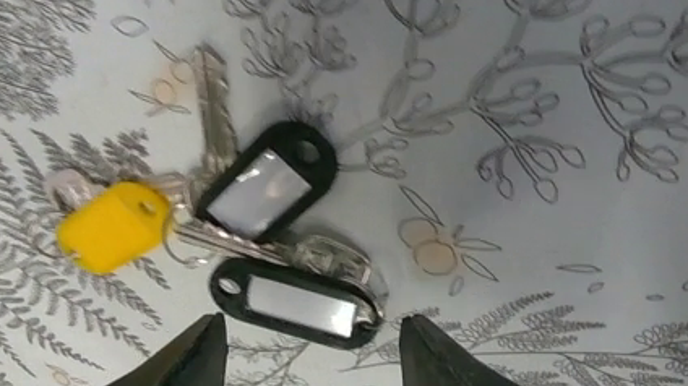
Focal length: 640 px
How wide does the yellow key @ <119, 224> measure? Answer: 23mm.
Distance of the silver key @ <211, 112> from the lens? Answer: 158mm.
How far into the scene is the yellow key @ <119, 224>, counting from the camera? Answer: 186mm.
